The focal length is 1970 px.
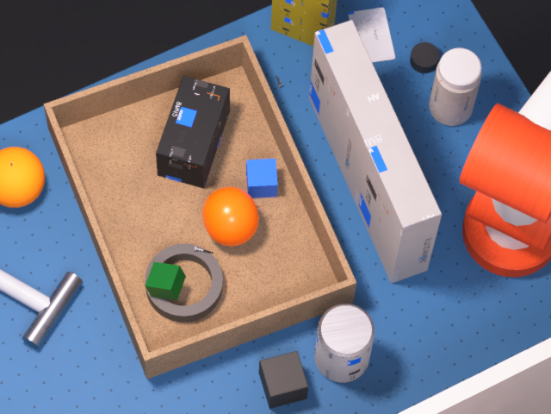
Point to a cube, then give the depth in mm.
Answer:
(283, 379), 2585 mm

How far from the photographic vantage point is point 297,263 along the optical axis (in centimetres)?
270.5

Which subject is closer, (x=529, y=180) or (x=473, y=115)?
(x=529, y=180)

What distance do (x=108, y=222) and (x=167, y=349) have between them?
0.24 meters

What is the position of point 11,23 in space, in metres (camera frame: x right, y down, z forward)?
(-0.486, -0.337, 3.627)

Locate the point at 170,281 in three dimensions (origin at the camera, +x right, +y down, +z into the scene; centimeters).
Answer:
(-13.9, 9.9, 262.1)

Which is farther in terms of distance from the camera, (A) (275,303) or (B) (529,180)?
(A) (275,303)

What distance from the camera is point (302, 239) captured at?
107.07 inches

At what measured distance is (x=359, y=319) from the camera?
8.400 ft

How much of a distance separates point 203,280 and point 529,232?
1.475ft

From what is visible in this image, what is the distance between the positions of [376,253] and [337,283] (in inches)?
2.85

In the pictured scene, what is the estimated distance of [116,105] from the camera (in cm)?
278.3

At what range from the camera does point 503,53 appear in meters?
2.85

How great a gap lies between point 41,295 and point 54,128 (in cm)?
23.1

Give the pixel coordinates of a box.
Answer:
[373,152]

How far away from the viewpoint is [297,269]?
2.70m

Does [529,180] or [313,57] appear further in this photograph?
[313,57]

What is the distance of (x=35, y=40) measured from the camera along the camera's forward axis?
361.4 centimetres

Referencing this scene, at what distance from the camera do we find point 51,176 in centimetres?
275.1
